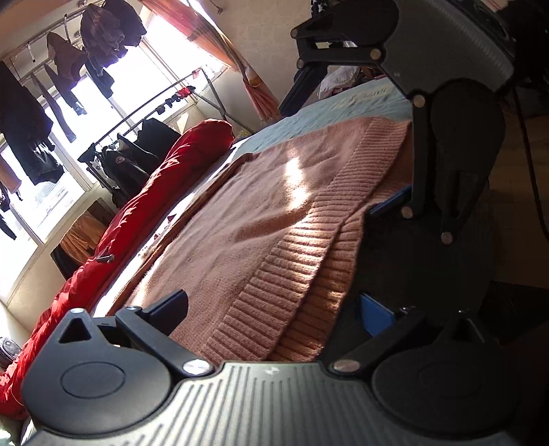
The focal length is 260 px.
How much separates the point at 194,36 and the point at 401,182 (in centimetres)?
224.2

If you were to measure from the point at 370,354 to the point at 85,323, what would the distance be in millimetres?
98

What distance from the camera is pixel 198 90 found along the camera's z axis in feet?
7.983

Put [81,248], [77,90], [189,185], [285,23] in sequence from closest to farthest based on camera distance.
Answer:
[189,185], [285,23], [81,248], [77,90]

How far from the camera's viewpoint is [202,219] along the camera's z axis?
40.1 cm

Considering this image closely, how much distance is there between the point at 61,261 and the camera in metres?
1.422

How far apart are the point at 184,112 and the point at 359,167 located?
117.34 inches

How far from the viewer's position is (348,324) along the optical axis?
0.424 feet

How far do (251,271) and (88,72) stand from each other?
2.773 m

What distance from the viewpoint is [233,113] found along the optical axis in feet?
8.043

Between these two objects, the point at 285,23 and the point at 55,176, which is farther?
the point at 55,176

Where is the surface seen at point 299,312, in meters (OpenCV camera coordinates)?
(0.017, 0.049, 0.149)

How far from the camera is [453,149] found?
0.099 metres

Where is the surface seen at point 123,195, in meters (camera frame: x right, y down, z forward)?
(-1.220, -0.301, 1.834)

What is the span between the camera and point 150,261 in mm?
419

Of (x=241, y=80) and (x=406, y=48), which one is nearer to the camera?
(x=406, y=48)

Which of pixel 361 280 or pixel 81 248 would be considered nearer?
pixel 361 280

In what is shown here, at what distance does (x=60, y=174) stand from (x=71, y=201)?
15.14 inches

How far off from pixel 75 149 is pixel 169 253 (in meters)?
2.555

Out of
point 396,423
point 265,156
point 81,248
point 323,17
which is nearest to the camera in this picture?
point 396,423

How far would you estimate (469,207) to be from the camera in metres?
0.101

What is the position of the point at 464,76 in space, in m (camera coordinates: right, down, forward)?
(0.095, -0.076, 0.081)

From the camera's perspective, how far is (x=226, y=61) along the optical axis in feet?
5.863
